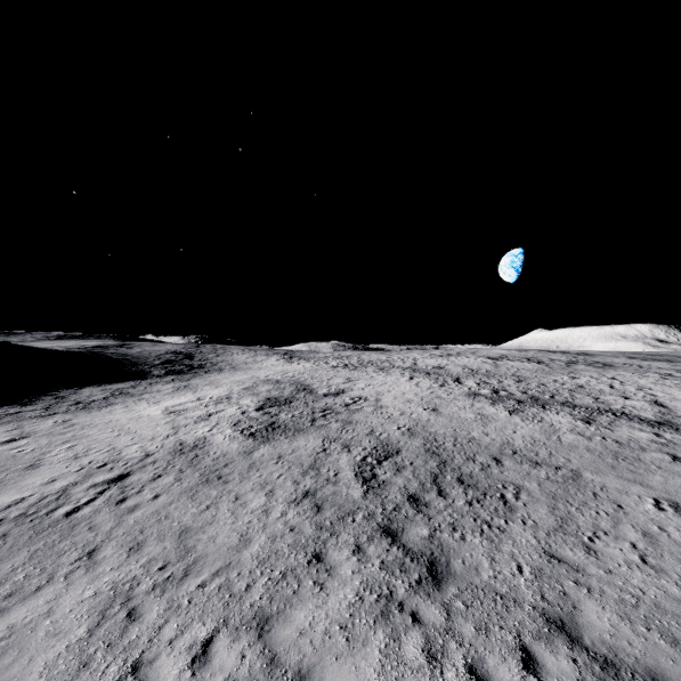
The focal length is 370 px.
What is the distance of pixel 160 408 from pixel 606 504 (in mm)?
25816

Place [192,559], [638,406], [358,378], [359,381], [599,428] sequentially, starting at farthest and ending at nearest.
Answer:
1. [358,378]
2. [359,381]
3. [638,406]
4. [599,428]
5. [192,559]

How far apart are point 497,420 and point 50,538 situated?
64.9 feet

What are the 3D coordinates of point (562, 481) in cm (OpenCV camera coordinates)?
(778, 501, 1282)

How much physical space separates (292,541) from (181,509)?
404cm

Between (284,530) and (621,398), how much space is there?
25364 mm

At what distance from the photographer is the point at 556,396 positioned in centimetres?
2612

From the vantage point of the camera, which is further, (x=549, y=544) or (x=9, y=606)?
(x=549, y=544)

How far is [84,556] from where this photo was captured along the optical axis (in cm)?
907

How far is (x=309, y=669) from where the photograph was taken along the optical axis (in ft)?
20.3

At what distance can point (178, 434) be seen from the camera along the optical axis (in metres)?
18.8

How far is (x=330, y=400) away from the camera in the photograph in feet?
86.1

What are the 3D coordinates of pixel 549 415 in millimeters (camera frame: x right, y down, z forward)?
(11936, 4406, 21044)

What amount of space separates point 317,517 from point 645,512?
31.7 ft

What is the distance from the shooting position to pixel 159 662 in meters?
6.29

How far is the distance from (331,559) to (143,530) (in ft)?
18.0

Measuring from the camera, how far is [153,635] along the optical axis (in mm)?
6804

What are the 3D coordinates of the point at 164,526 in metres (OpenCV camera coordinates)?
(-5.10, 5.43, 10.35)

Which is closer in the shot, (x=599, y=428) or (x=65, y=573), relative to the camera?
(x=65, y=573)

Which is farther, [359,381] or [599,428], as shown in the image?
[359,381]

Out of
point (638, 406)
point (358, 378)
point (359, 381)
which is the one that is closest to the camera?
point (638, 406)

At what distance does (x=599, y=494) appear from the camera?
39.1 feet

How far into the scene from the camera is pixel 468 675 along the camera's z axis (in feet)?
19.9
